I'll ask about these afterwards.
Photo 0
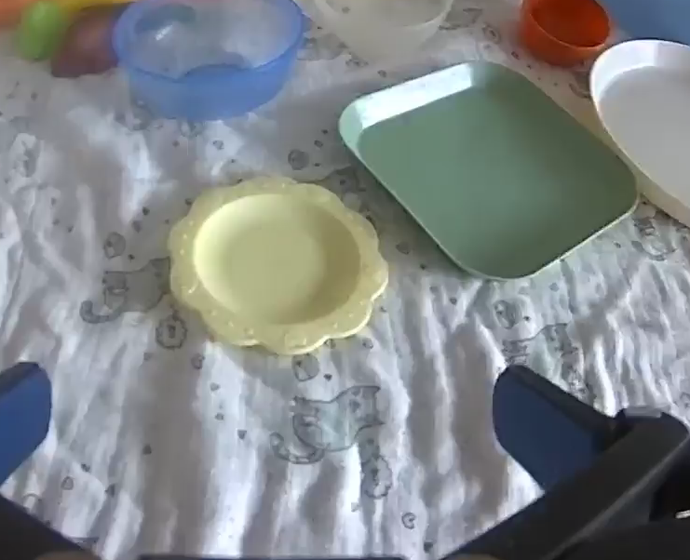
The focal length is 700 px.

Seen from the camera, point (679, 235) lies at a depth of 36.5 centimeters.
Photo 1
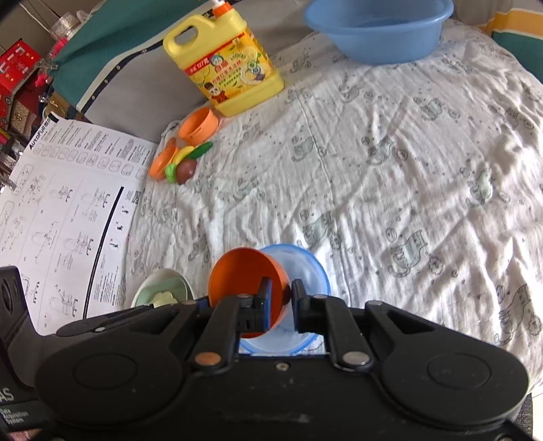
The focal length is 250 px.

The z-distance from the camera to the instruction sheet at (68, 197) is 49.6 centimeters.
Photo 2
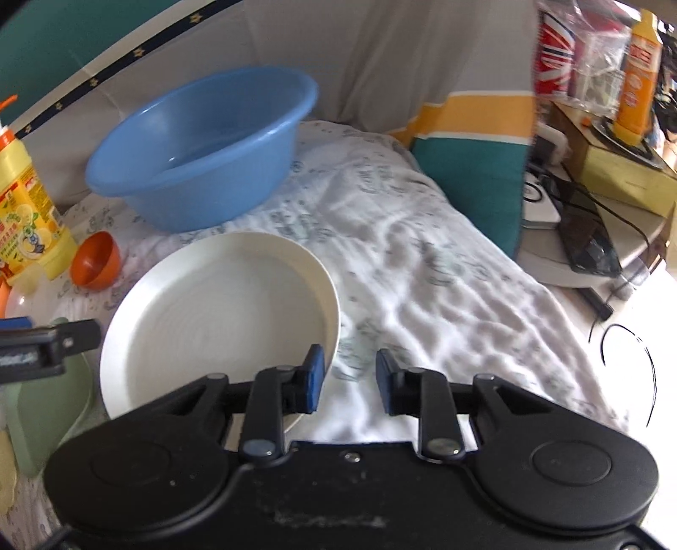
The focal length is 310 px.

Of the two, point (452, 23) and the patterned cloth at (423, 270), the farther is point (452, 23).
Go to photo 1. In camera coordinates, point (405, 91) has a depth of 29.8 centimeters.
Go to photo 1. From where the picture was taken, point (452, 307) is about 17.3 centimeters away.
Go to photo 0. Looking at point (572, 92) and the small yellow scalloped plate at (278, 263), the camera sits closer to the small yellow scalloped plate at (278, 263).
